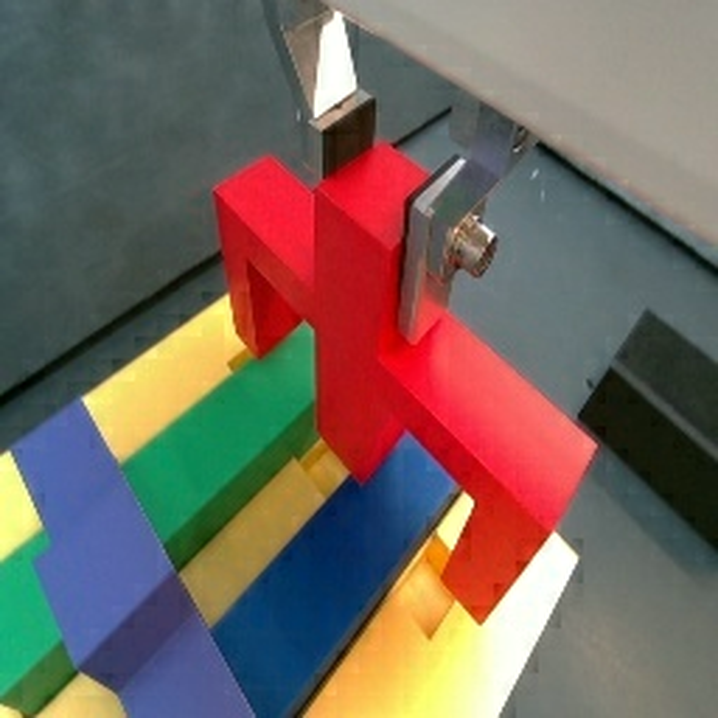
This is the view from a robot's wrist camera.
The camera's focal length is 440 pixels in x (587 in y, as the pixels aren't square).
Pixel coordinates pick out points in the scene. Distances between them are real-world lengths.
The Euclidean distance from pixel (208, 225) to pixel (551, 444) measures 314mm.
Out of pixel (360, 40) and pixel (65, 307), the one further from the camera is pixel (360, 40).
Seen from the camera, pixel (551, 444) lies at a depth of 129mm.
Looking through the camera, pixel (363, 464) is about 179mm away.
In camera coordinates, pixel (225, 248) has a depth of 196mm.
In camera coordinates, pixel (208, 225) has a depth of 366mm.
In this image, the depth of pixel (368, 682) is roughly 188mm.
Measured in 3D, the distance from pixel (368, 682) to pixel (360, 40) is 425mm.
